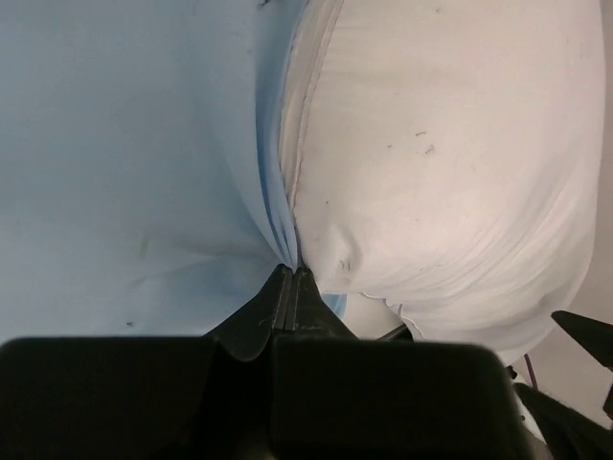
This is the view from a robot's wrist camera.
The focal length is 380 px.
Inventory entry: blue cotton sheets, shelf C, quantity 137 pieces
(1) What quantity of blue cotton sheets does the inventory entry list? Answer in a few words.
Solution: 137 pieces
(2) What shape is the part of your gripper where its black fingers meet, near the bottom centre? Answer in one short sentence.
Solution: It tapers upward to a narrow point, roughly like a triangle.
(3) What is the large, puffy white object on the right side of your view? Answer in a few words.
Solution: A white pillow or cushion
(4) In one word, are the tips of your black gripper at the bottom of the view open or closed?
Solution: Closed
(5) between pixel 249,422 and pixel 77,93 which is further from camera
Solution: Pixel 77,93.
